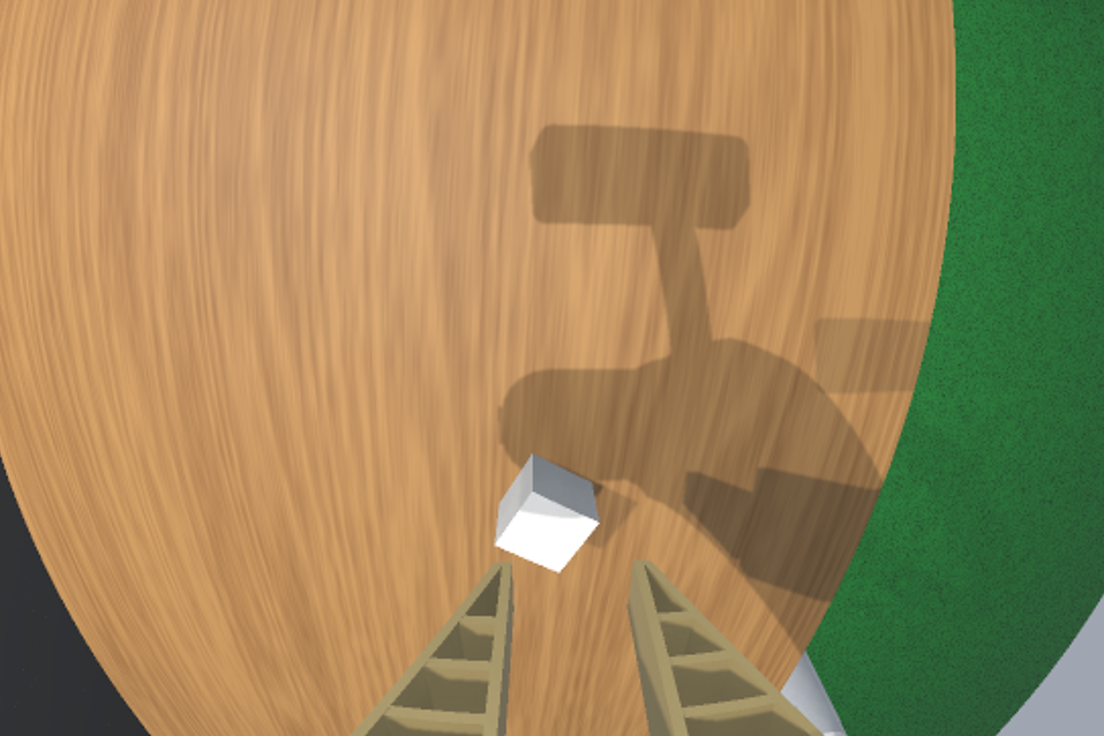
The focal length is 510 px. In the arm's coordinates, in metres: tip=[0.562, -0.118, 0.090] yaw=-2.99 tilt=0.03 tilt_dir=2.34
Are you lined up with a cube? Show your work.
Cube: pixel (545, 515)
Going straight down, the gripper lands at: (556, 412)
Offset right in the picture ≈ -0.005 m
Offset up in the picture ≈ -0.030 m
Picture right, in the arm's axes = (cos(yaw), sin(yaw)) = (cos(-2.99), sin(-2.99)) = (-0.989, -0.151)
Picture up, in the arm's axes = (-sin(yaw), cos(yaw)) = (0.151, -0.989)
Move = offset right * picture right + offset up * picture up = -0.005 * (-0.989, -0.151) + (-0.030) * (0.151, -0.989) = (0.000, 0.030) m
Goal = tip + move = (0.562, -0.118) + (0.000, 0.030) = (0.562, -0.088) m
Distance to move = sqrt(0.000^2 + 0.030^2) = 0.030 m
Lined up (within 0.02 m)? 0.030 >= 0.02, so no
